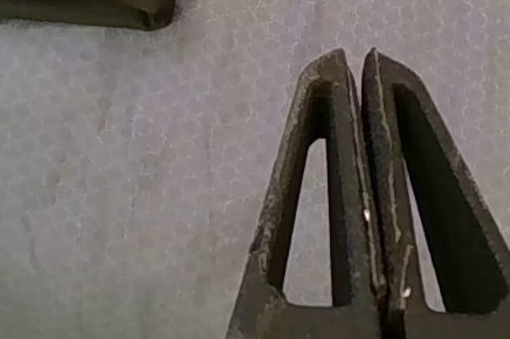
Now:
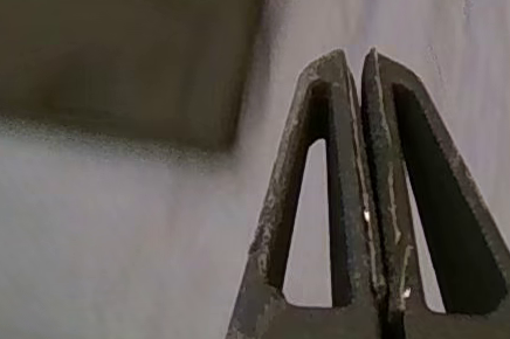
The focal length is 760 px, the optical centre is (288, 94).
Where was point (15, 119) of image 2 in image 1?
out of view
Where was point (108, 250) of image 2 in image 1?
[31, 148]
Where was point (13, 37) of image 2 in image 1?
out of view
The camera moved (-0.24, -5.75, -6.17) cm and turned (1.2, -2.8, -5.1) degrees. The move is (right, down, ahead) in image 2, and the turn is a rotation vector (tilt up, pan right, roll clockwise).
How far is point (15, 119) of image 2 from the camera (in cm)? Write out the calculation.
Match in image 1: out of view, so can't triangulate
Estimated depth ~ 38.8 cm
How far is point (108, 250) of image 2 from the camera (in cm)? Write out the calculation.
Match in image 1: (31, 148)
Lens distortion: small
Corrected for the turn = (31, 148) rotated by (-1.2, 2.8, 5.1) degrees = (67, 142)
Parallax in y = 142 - 250 = -108 px
Pixels from centre = 142 - 94 = 48 px
Depth = (focal length * move down - pixels from centre * move ahead) / parallax = (760 * (-5.75) - 48 * (-6.17)) / (-108) = (-4370 - (-296.16)) / (-108) = -4073.84 / (-108) = 37.7 cm
